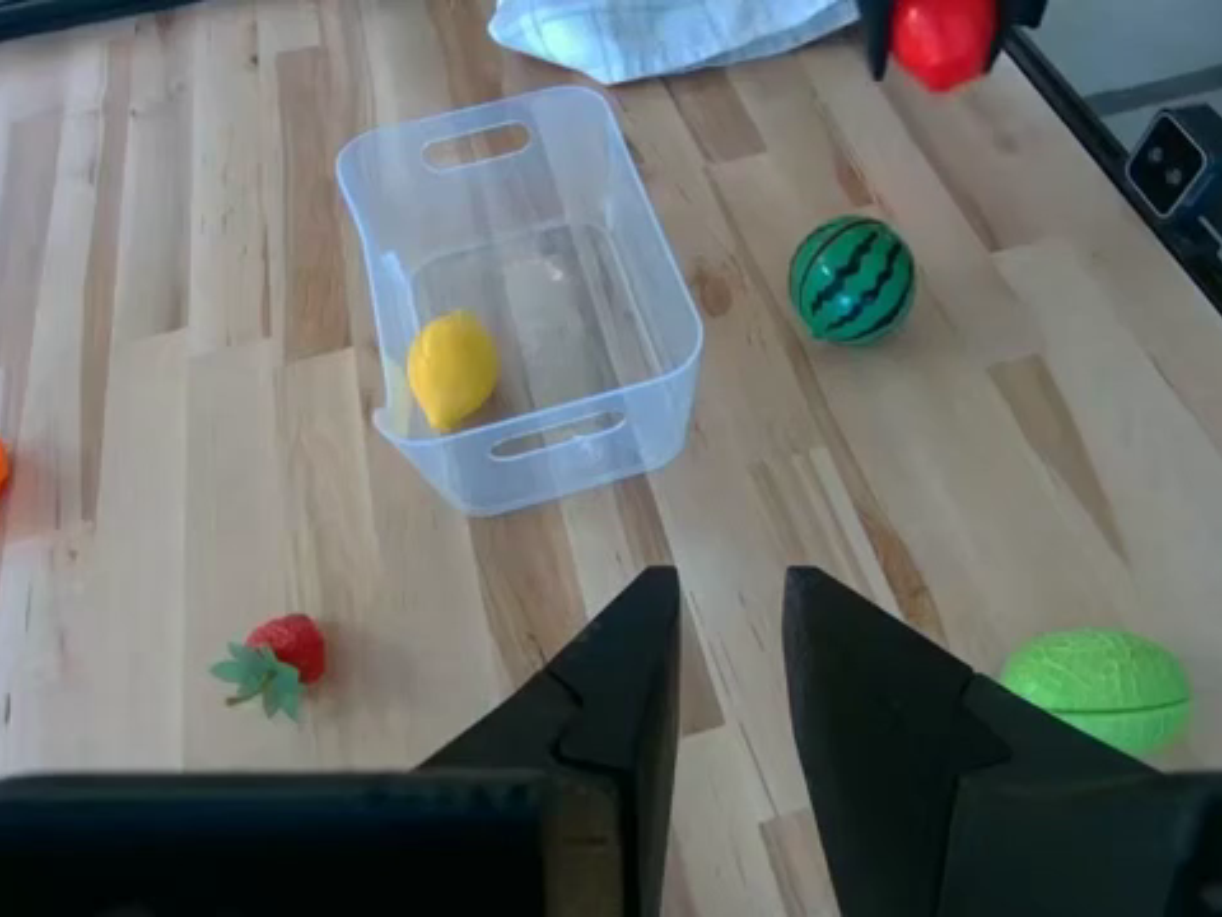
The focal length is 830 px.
Tearing strips off a print of this image starting at its bottom, which of the strawberry seen at (276, 663) or the striped watermelon seen at (854, 263) is torn away first? Format: JSON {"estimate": "the strawberry"}
In Hebrew reading order, which of the strawberry seen at (276, 663) or the striped watermelon seen at (854, 263) would be read last? Format: JSON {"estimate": "the strawberry"}
If the camera swivels sideways, in which direction, left or right, is the strawberry seen at (276, 663) lost before it is ever centred? Format: JSON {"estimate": "right"}
Would a hand coming straight in from the right edge of the frame pass the striped watermelon seen at (854, 263)'s horizontal position before reaching the yellow lemon seen at (451, 365)'s? Format: JSON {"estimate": "yes"}
